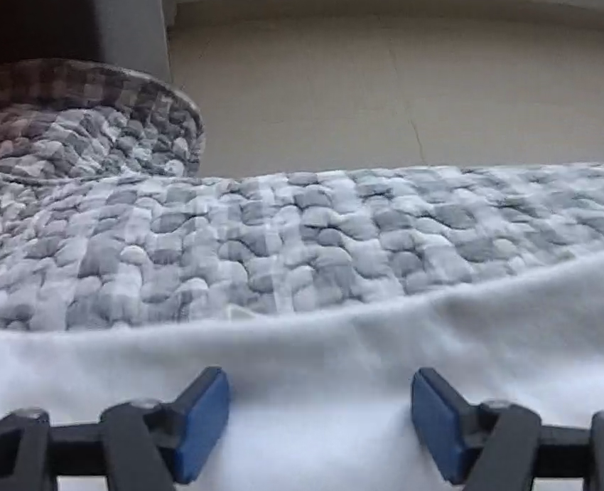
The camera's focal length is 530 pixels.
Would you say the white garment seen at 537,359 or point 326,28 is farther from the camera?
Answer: point 326,28
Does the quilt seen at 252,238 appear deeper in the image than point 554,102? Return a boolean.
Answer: false
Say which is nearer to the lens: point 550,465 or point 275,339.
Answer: point 550,465
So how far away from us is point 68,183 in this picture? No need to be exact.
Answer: 317 mm
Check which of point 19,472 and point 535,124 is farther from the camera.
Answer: point 535,124
